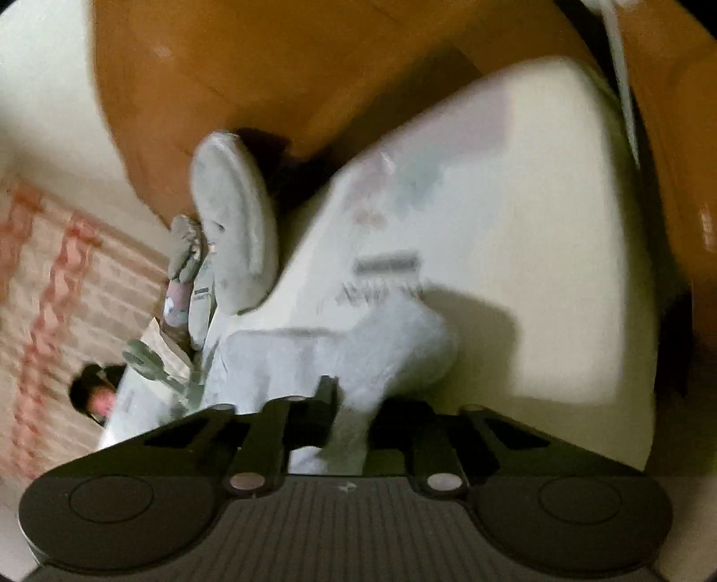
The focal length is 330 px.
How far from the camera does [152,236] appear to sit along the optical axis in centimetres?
218.4

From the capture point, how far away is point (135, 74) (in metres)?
0.39

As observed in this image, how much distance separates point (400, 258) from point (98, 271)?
2.58 m

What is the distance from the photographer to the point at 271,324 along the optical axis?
402 millimetres

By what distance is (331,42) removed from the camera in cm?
23.4

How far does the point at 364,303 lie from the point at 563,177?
0.499ft

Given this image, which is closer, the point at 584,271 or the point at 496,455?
the point at 496,455

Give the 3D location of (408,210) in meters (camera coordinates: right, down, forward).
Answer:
(0.042, -0.071, 0.231)

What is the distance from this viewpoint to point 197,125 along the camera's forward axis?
1.520ft

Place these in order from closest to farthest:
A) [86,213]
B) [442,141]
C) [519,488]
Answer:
[519,488]
[442,141]
[86,213]

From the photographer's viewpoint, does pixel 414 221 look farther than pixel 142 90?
No

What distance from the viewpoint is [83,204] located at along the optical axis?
1862 mm

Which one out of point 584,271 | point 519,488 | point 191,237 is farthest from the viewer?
point 191,237

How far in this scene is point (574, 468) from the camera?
0.05 meters

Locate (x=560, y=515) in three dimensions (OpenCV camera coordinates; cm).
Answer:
(3.6, 3.5, 4.0)

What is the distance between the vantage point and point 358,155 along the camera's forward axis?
0.39 metres

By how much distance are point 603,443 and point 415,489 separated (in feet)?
0.25

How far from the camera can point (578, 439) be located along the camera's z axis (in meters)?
0.09

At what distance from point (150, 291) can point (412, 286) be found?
249.3 centimetres

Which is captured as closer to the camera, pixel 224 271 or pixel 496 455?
pixel 496 455

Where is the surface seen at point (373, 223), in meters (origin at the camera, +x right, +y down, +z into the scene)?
(0.020, -0.071, 0.270)

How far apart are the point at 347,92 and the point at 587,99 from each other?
0.731ft

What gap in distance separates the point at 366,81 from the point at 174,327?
986 millimetres
